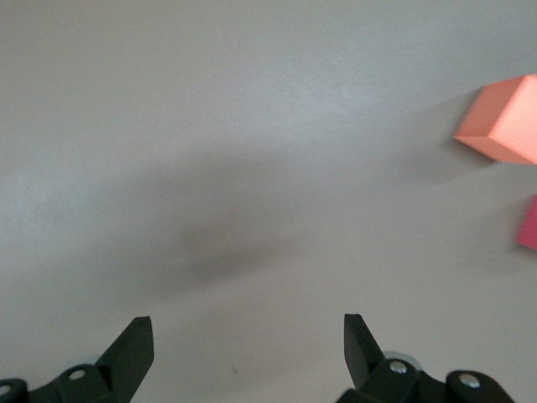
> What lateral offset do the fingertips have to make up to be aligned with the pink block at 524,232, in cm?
right by 30.4 centimeters
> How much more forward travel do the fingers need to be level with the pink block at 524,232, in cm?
20.3 centimeters
